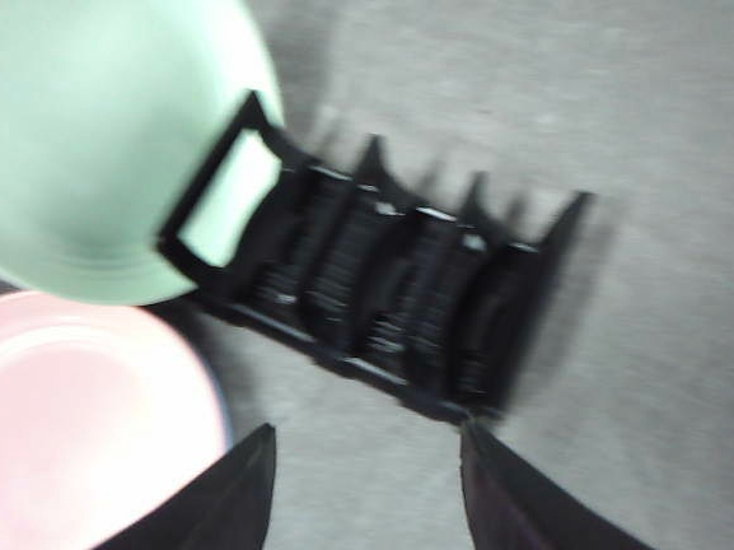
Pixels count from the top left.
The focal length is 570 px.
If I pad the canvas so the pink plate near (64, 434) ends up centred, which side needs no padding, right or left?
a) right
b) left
a) right
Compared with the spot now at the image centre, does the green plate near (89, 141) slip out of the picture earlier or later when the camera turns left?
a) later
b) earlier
a) later
